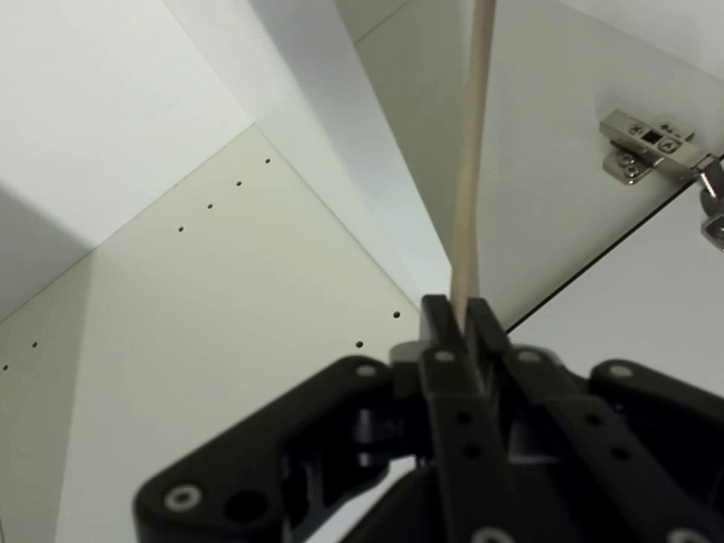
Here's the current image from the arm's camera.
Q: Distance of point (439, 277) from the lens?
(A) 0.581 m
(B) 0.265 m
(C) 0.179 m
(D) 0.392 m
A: (B) 0.265 m
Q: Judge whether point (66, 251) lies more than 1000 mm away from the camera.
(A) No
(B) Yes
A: (A) No
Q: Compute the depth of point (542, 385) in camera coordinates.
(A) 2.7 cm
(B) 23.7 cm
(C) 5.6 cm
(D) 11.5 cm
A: (D) 11.5 cm
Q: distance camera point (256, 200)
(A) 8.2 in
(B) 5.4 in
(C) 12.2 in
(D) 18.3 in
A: (D) 18.3 in
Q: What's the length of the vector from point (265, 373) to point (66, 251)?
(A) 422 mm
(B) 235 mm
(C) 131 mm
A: (B) 235 mm
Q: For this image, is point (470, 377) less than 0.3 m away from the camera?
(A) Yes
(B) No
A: (A) Yes
